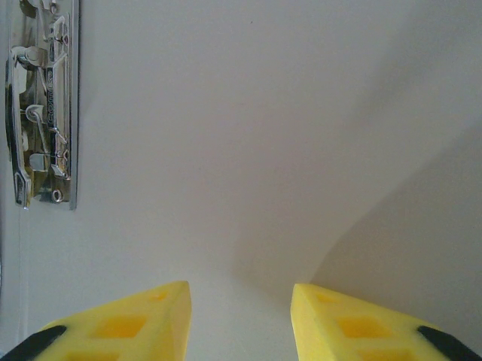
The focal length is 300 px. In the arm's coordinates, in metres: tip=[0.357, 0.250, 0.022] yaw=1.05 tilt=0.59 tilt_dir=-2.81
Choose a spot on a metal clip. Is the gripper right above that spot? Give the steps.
Metal clip: pixel (41, 105)
Spot straight below the gripper: (253, 288)
Gap right in the image ≈ -0.097 m
Gap up in the image ≈ 0.068 m
Image right, in the arm's axes = (cos(yaw), sin(yaw)) = (cos(1.05), sin(1.05)) = (0.498, 0.867)
Image up, in the arm's axes = (-sin(yaw), cos(yaw)) = (-0.867, 0.498)
Move = gap right × image right + gap up × image up = -0.097 × (0.498, 0.867) + 0.068 × (-0.867, 0.498) = (-0.107, -0.050) m
Target = tip + move = (0.357, 0.250) + (-0.107, -0.050) = (0.250, 0.200) m
Distance to move = √((-0.107)² + (-0.050)²) = 0.118 m
Lined up (within 0.02 m)? 0.118 ≥ 0.02, so no
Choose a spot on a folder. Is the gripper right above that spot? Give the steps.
Folder: pixel (263, 150)
Spot straight below the gripper: (253, 288)
Gap right in the image ≈ 0.005 m
Gap up in the image ≈ 0.046 m
Image right, in the arm's axes = (cos(yaw), sin(yaw)) = (cos(1.05), sin(1.05)) = (0.498, 0.867)
Image up, in the arm's axes = (-sin(yaw), cos(yaw)) = (-0.867, 0.498)
Move = gap right × image right + gap up × image up = 0.005 × (0.498, 0.867) + 0.046 × (-0.867, 0.498) = (-0.037, 0.027) m
Target = tip + move = (0.357, 0.250) + (-0.037, 0.027) = (0.320, 0.277) m
Distance to move = √((-0.037)² + 0.027²) = 0.046 m
Lined up (within 0.02 m)? 0.046 ≥ 0.02, so no
